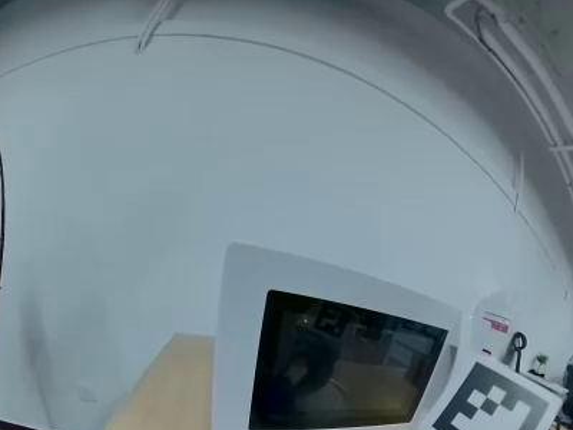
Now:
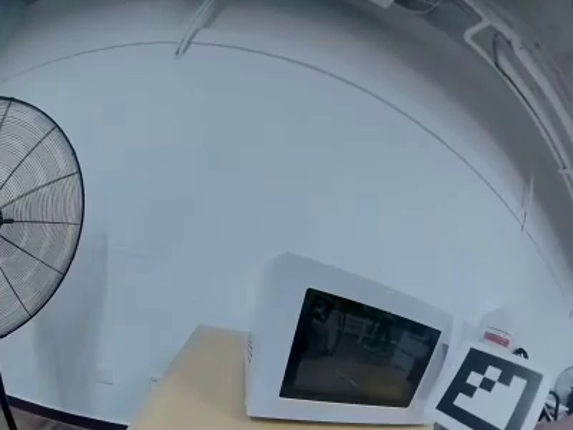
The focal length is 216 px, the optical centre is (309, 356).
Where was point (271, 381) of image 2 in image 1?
[237, 412]
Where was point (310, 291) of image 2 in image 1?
[272, 293]
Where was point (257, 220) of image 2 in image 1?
[231, 213]
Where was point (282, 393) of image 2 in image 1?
[252, 423]
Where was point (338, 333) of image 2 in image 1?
[317, 344]
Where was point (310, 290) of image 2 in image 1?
[272, 292]
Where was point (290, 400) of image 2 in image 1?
out of view
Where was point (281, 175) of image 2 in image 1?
[255, 163]
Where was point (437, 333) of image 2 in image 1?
[442, 331]
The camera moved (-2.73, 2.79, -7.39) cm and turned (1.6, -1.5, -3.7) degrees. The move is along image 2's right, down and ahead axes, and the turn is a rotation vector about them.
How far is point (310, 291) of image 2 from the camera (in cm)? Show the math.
Same point in image 1: (272, 293)
Lens distortion: small
Corrected for the turn = (272, 293) rotated by (-1.6, 1.5, 3.7) degrees = (282, 298)
Shift in x = 282 - 310 = -28 px
Pixels from centre = 282 - 309 = -27 px
Depth = (focal length × move right - pixels from centre × move ahead) / shift = (216 × (-2.73) - (-27) × (-7.39)) / (-28) = (-589.68 - 199.53) / (-28) = -789.21 / (-28) = 28.2 cm
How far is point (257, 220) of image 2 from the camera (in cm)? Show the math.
Same point in image 1: (231, 213)
Lens distortion: too large to triangulate
Depth ≈ 84.7 cm
